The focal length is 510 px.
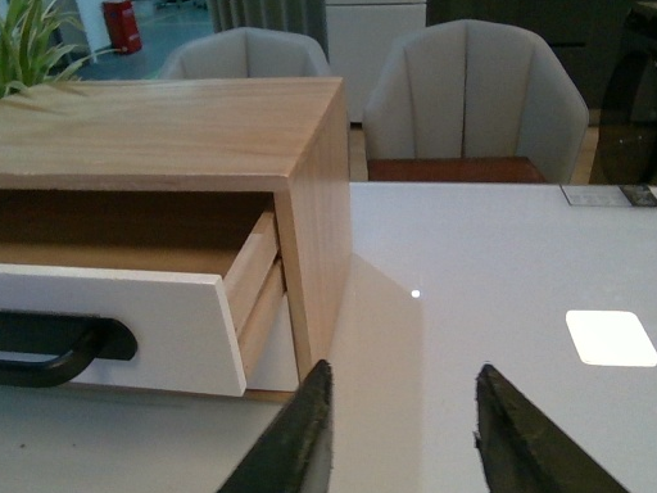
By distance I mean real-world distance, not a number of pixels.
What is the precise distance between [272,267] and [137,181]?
10.6 centimetres

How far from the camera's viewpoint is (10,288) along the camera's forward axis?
28.0 centimetres

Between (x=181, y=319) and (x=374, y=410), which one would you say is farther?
(x=374, y=410)

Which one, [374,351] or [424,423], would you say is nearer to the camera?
[424,423]

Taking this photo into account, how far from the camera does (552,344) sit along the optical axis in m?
0.51

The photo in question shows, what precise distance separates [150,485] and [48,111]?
0.36 metres

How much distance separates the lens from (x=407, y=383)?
474 millimetres

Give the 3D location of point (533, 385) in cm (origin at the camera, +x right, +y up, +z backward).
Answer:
(19.1, -13.0, -46.2)

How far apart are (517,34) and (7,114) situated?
1.06 meters

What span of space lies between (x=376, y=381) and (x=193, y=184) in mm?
253

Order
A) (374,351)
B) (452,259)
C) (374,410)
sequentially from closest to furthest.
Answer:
(374,410) < (374,351) < (452,259)

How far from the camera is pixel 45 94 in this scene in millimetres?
568

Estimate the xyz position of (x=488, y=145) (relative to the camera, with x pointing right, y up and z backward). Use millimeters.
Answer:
(391, 246, -1236)

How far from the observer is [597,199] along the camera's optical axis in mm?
789

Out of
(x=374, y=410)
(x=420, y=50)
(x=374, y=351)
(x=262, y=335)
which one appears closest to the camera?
(x=262, y=335)

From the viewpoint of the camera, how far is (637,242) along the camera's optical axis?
2.226ft

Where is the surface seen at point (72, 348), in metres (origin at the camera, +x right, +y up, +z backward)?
(-0.131, -0.052, -0.267)

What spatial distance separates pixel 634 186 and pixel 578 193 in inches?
4.04

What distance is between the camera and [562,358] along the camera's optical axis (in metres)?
0.49

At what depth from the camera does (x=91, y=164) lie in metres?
0.37

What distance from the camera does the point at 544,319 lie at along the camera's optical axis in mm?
545

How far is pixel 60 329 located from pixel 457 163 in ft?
3.40
